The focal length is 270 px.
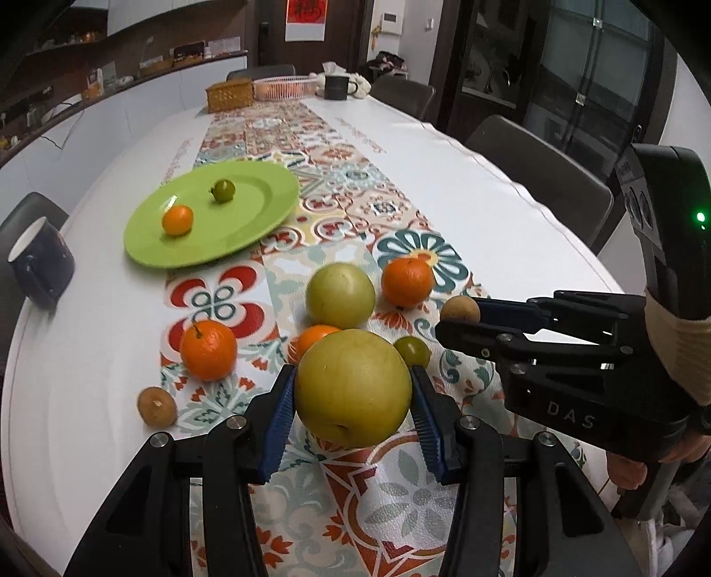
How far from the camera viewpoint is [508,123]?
0.443 metres

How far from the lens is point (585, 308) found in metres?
0.119

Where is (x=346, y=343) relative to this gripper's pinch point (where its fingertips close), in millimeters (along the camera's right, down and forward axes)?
(-2, -18, -25)

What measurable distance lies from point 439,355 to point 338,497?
122 mm

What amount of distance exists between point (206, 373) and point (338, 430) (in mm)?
100

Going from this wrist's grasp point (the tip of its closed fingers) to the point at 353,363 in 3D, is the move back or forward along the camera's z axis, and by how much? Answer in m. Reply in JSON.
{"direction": "back", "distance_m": 0.032}

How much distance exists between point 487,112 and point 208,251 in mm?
2455

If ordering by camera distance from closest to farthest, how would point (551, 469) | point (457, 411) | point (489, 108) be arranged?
point (551, 469) < point (457, 411) < point (489, 108)

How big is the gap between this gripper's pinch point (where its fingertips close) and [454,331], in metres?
0.064

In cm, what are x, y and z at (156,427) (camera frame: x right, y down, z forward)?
(-12.4, 8.0, 12.7)

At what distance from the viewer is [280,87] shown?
696 millimetres

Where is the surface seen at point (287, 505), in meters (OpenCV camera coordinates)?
(-0.038, 0.118, 0.122)

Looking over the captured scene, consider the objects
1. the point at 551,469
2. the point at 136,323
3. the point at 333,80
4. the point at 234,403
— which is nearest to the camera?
the point at 551,469

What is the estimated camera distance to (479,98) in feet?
5.046

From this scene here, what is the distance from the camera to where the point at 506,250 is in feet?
0.946

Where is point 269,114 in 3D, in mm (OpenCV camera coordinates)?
(-229, -516, 597)

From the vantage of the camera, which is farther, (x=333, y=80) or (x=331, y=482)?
(x=333, y=80)

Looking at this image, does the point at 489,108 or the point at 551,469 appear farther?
the point at 489,108

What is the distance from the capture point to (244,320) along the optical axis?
19.7 cm

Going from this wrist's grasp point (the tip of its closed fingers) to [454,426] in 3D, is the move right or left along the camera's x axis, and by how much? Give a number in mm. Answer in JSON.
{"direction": "right", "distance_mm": 33}

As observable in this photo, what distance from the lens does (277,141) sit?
0.440 meters

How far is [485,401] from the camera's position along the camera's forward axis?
171 mm

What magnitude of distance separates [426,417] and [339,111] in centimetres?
81.2

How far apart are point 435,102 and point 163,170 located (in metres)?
1.951

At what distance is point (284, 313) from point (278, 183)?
0.599 feet

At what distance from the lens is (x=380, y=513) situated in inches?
4.85

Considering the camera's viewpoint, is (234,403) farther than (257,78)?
No
